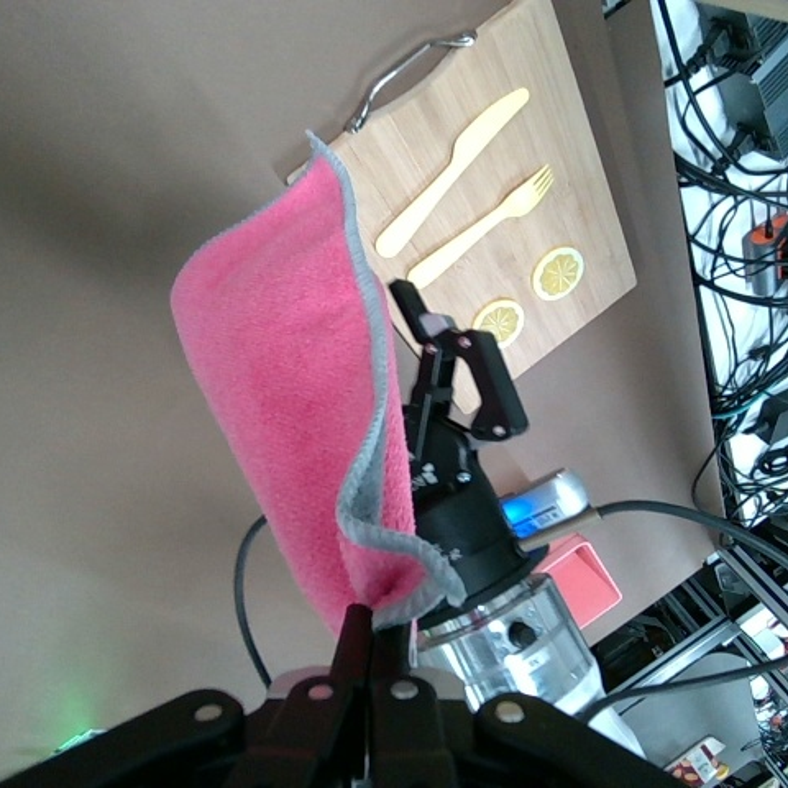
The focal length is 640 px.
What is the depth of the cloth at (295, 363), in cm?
17.9
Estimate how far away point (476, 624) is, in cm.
31.3
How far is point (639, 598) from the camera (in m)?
1.36
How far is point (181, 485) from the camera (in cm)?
63.5
